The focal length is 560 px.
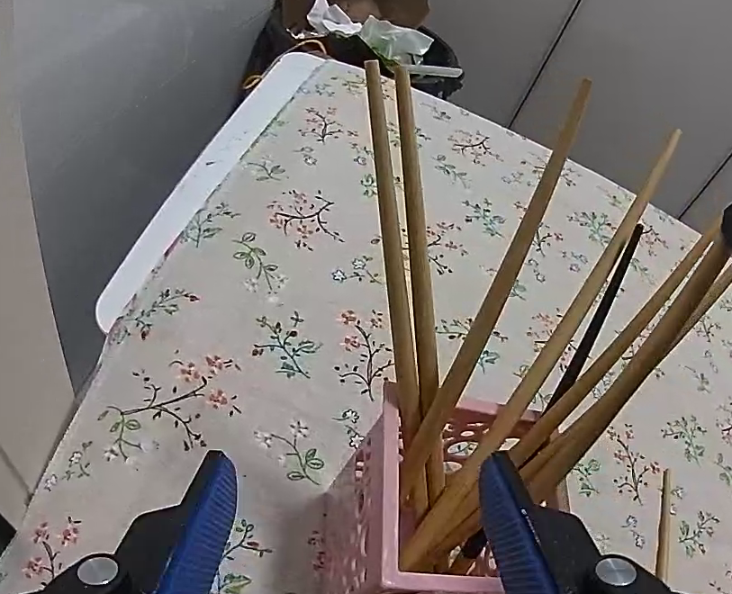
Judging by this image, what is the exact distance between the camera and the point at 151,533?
8.5cm

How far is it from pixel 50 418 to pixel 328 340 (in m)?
0.16

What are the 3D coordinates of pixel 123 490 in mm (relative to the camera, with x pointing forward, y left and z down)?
(229, 112, 89)

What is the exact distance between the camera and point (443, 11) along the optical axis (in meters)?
0.85

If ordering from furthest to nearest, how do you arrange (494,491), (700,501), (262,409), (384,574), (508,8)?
1. (508,8)
2. (700,501)
3. (262,409)
4. (384,574)
5. (494,491)

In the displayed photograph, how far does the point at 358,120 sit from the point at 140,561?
1.460ft

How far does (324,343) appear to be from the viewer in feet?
1.07

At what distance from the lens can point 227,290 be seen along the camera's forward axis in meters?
0.32

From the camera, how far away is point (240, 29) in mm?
610

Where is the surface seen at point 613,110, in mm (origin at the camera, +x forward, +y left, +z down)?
(890, -442, -340)

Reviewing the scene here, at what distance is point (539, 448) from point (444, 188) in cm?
30.0

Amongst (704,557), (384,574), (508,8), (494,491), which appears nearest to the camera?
(494,491)

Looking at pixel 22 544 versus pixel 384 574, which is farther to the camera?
pixel 22 544

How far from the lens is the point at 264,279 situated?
13.19 inches

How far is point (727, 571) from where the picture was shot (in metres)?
0.31

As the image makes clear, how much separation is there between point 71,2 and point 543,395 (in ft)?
1.37

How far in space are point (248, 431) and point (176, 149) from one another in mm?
423

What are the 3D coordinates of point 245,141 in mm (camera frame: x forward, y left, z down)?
(426, 96, -125)

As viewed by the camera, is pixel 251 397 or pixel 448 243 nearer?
pixel 251 397

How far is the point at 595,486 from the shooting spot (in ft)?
1.07

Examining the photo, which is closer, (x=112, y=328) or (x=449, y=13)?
(x=112, y=328)

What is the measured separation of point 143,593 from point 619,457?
1.156 feet

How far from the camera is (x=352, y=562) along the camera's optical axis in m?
0.20
